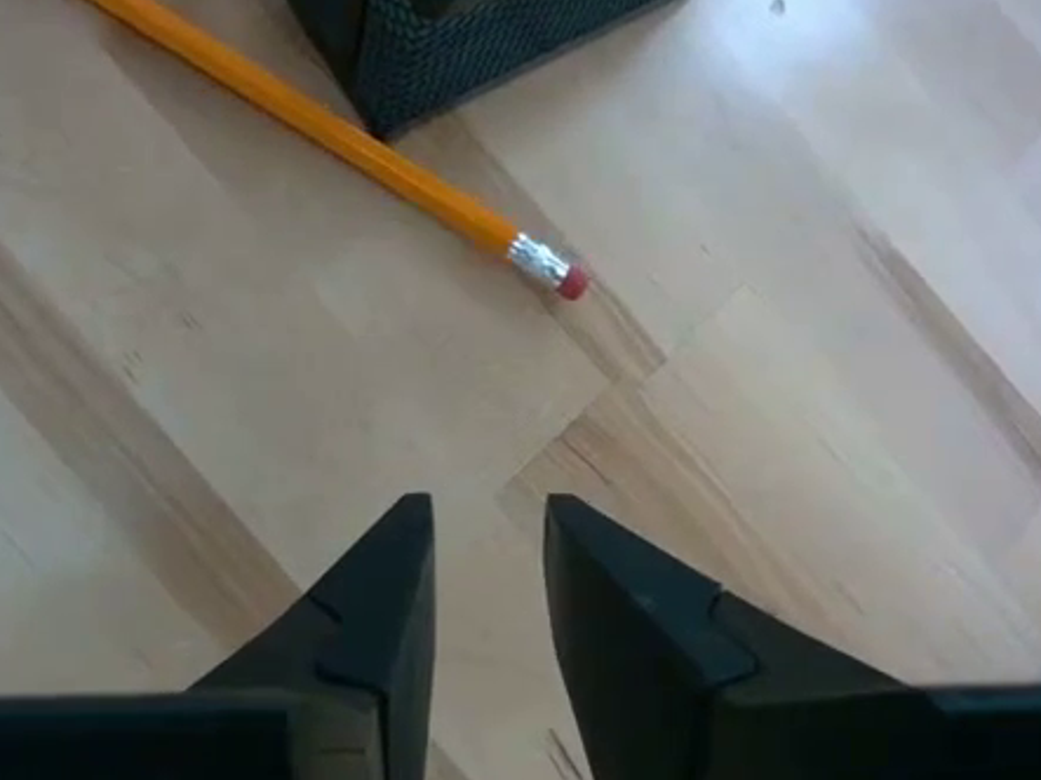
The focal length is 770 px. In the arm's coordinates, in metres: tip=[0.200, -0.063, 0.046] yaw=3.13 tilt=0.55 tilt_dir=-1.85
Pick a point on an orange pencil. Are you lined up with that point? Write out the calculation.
Orange pencil: pixel (219, 57)
Spot straight below the gripper: (437, 527)
Offset right in the image ≈ -0.051 m
Offset up in the image ≈ 0.104 m
Image right, in the arm's axes = (cos(yaw), sin(yaw)) = (cos(3.13), sin(3.13)) = (-1.000, 0.012)
Image up, in the arm's axes = (-sin(yaw), cos(yaw)) = (-0.012, -1.000)
Move = offset right × image right + offset up × image up = -0.051 × (-1.000, 0.012) + 0.104 × (-0.012, -1.000) = (0.050, -0.105) m
New position = tip + move = (0.200, -0.063) + (0.050, -0.105) = (0.250, -0.168) m
Distance to move = √(0.050² + (-0.105)²) = 0.116 m
Lined up (within 0.02 m)? 0.116 ≥ 0.02, so no
